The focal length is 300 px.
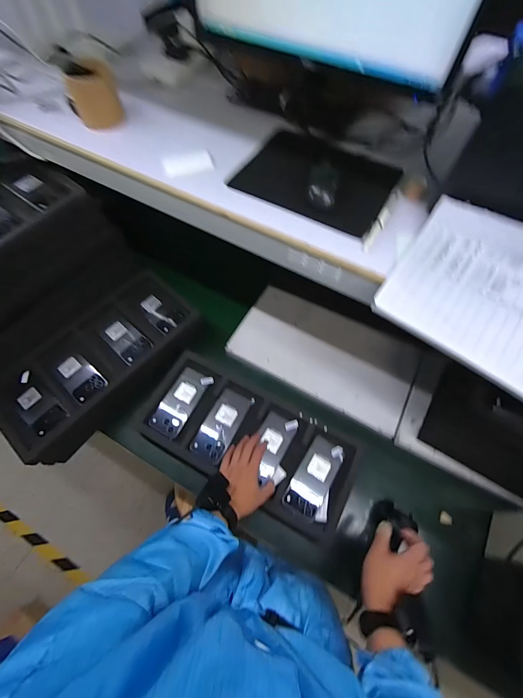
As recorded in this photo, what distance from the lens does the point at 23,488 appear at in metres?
1.348

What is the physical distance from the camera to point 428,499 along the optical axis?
656 mm

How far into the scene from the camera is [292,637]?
35.8 centimetres

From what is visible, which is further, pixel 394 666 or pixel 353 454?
pixel 353 454

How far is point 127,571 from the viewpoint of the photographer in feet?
1.142

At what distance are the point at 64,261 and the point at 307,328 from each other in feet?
1.935

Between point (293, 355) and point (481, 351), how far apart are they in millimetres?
429

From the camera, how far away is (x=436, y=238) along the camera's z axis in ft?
1.477

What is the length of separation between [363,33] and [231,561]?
0.877 meters

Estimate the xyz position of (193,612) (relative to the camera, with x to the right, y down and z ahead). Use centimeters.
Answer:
(-7.1, 27.6, 31.9)

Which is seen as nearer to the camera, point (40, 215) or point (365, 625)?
point (365, 625)

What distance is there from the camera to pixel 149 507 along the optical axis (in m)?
1.253

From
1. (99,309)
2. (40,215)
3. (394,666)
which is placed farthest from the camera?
(99,309)

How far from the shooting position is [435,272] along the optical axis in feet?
1.418

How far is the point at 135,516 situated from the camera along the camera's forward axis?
1249mm

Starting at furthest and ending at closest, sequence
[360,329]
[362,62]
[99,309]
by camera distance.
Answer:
[360,329] > [99,309] > [362,62]

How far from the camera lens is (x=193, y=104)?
1.963 ft

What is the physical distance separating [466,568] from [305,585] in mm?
352

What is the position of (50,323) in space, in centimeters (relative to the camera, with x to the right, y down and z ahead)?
(-47.4, -5.7, 68.4)

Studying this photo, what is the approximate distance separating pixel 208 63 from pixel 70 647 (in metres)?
0.921

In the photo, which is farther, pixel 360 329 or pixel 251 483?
pixel 360 329

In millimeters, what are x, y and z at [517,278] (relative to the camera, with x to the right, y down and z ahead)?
(348, -96, 414)

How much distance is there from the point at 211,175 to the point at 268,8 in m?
0.298
